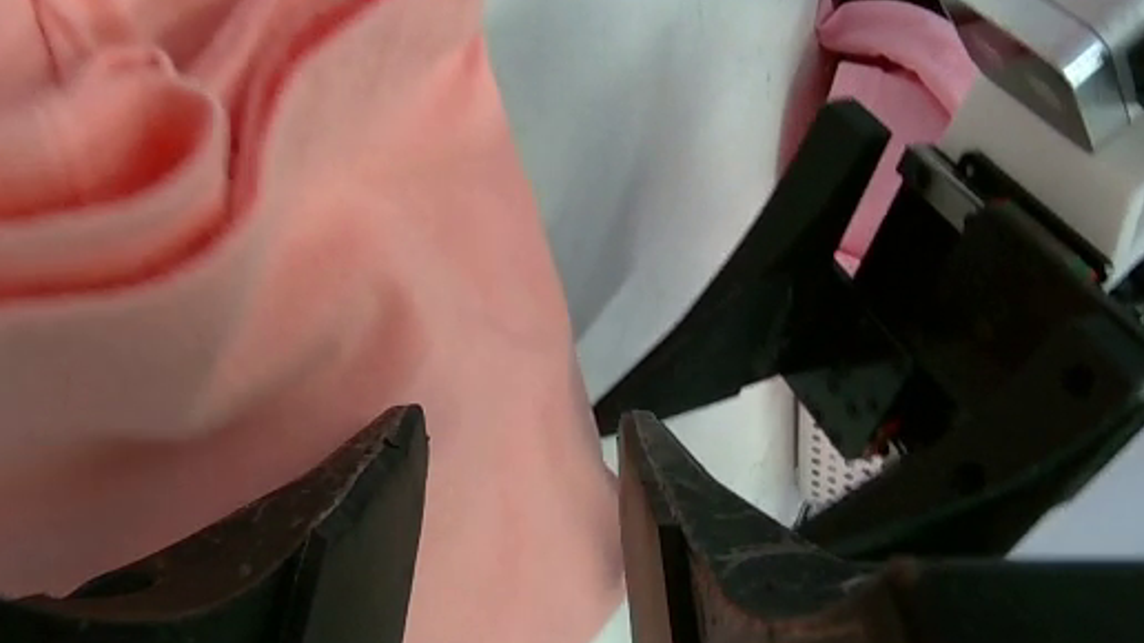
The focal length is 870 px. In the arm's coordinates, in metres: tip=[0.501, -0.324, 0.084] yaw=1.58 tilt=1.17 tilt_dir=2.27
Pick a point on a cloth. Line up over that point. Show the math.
Cloth: at (196, 200)
Going straight down, the gripper lands at: (384, 399)
Offset right in the picture ≈ -0.041 m
Offset up in the picture ≈ 0.041 m
Picture right, in the arm's axes = (cos(yaw), sin(yaw)) = (cos(1.58), sin(1.58)) = (-0.009, 1.000)
Picture up, in the arm's axes = (-sin(yaw), cos(yaw)) = (-1.000, -0.009)
Move = offset right × picture right + offset up × picture up = -0.041 × (-0.009, 1.000) + 0.041 × (-1.000, -0.009) = (-0.041, -0.041) m
Goal = tip + move = (0.501, -0.324) + (-0.041, -0.041) = (0.460, -0.365) m
Distance to move = √((-0.041)² + (-0.041)²) = 0.058 m
Lined up before moving (within 0.02 m)? 0.058 ≥ 0.02, so no
